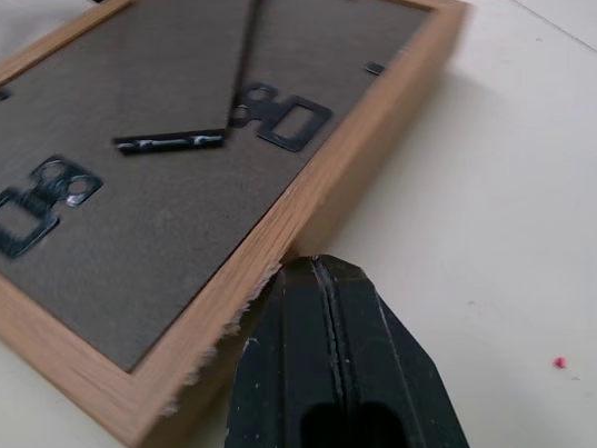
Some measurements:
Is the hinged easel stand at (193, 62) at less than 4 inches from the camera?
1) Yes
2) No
2)
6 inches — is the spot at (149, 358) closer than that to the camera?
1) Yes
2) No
1)
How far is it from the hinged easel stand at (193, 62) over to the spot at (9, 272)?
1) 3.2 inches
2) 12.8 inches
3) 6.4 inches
1)
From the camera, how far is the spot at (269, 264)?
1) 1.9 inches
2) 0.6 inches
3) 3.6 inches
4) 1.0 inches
3)
